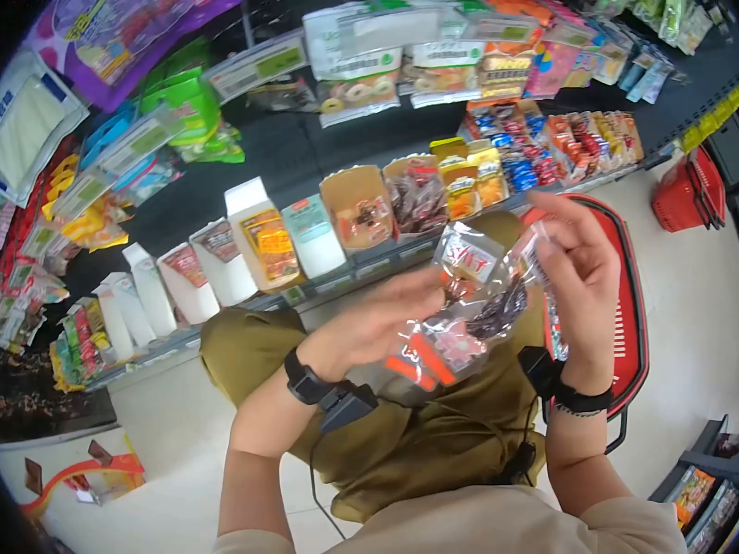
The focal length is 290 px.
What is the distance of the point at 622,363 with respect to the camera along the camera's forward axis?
1.425 feet

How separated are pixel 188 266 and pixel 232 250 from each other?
111 mm

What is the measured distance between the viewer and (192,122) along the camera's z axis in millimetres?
253

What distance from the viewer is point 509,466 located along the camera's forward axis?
1.005 ft

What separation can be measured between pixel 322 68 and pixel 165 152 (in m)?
0.27

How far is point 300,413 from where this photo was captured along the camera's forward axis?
0.28m

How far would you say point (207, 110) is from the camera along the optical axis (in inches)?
9.95

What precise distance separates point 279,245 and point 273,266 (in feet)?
0.18

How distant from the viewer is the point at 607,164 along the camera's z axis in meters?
0.61

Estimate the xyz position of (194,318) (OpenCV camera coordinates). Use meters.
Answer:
(-0.422, 0.098, 0.586)

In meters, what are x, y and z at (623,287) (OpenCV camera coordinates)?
(0.566, 0.023, 0.448)

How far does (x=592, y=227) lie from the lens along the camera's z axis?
0.511 feet

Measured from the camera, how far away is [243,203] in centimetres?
48.7

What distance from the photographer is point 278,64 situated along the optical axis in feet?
0.61

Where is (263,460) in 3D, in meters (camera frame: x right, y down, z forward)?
(-0.128, 0.212, 0.265)
